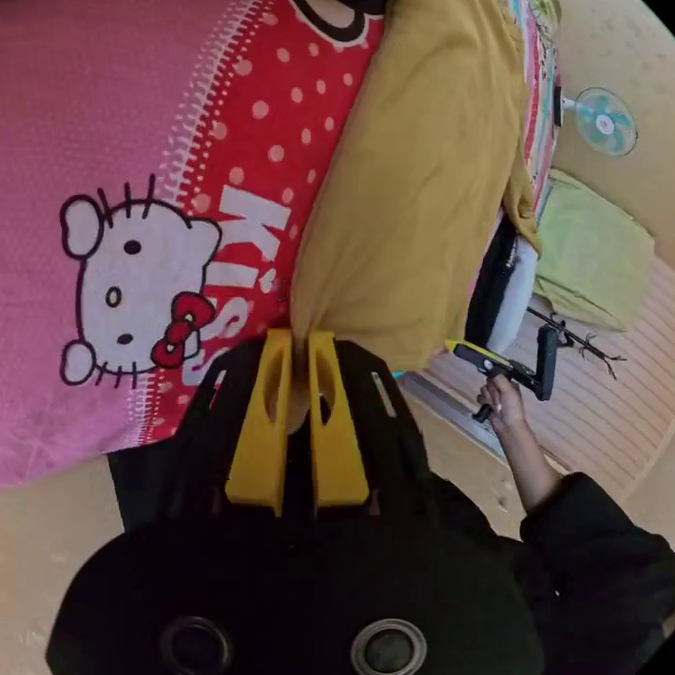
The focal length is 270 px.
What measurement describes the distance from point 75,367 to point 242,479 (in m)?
0.080

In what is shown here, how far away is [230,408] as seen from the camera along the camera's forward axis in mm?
80

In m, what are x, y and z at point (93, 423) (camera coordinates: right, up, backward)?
(-0.113, -0.041, -0.088)

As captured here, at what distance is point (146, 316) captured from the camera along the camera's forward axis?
87 mm

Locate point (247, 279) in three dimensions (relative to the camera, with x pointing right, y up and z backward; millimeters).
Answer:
(-41, 26, -116)

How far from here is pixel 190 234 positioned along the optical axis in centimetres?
8.6

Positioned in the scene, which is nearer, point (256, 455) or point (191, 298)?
point (256, 455)

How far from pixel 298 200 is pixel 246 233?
3.1 centimetres

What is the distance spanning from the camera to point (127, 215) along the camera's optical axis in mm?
65

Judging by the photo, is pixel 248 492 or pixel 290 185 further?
pixel 290 185

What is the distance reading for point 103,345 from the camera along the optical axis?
3.03 inches

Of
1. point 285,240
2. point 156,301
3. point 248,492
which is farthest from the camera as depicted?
point 285,240

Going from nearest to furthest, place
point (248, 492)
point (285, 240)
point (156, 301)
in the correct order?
point (248, 492) → point (156, 301) → point (285, 240)

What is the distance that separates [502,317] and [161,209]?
64.5cm

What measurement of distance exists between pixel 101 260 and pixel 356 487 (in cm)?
10.6

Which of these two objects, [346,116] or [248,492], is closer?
[248,492]

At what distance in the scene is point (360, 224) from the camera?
0.145 m

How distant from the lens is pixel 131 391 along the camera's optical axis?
97 mm

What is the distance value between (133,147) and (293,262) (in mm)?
89

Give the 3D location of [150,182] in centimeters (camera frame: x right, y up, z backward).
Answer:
(-6.0, 5.2, -6.5)

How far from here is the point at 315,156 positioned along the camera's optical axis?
10.8 cm

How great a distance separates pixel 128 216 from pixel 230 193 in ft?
0.129

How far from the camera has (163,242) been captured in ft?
0.260
